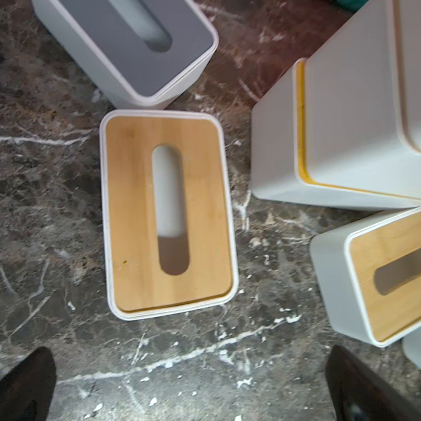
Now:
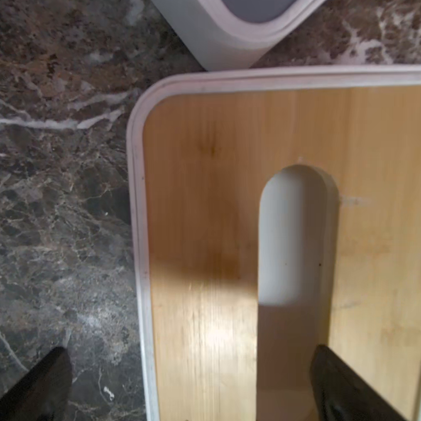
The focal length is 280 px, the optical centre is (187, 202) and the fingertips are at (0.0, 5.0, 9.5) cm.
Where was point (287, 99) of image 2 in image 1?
[158, 120]
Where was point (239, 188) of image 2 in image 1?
[143, 150]
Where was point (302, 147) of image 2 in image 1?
[165, 136]
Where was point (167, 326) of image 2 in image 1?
[115, 207]
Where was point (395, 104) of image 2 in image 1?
[195, 124]
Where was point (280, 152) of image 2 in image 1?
[157, 138]
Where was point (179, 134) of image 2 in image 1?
[120, 129]
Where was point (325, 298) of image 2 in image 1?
[183, 199]
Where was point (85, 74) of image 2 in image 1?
[70, 120]
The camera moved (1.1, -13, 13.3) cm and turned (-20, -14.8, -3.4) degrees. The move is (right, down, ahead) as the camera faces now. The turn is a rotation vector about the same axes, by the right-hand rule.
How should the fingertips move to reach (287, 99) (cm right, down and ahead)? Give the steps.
Match in image 1: (158, 120)
Lens distortion: small, but non-square pixels can throw off triangulation
Depth by eye ≈ 9.4 cm
Right of the camera ≈ 3.4 cm
Down from the camera ≈ -3.3 cm
From the fingertips = (right, down, depth) - fingertips = (3.4, -3.3, 9.4) - (0.0, 5.0, 9.5) = (3.4, -8.3, -0.1) cm
Would the fingertips close on that exact spot? no
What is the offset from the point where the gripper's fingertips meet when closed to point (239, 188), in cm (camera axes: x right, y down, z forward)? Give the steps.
Match in image 1: (143, 150)
Lens distortion: small
Without the rotation = (143, 150) rotated by (20, 14.8, 3.4) degrees = (222, 36)
Disparity in y = 36 - 188 = -152 px
Pixels from centre = 36 - 202 = -166 px
Depth = (focal length × move down - pixels from centre × move ahead) / disparity = (280 × (-13) - (-166) × 13.3) / (-152) = (-3640 - (-2207.8)) / (-152) = -1432.2 / (-152) = 9.4 cm
Right of the camera = (x - centre x) × depth / focal length = (239 - 187) × 9.4 / 280 = 1.7 cm
Down from the camera = (y - centre y) × depth / focal length = (188 - 202) × 9.4 / 280 = -0.5 cm
From the fingertips = (right, down, depth) - fingertips = (1.7, -0.5, 9.4) - (0.0, 5.0, 9.5) = (1.7, -5.5, -0.1) cm
Would the fingertips close on that exact spot? no
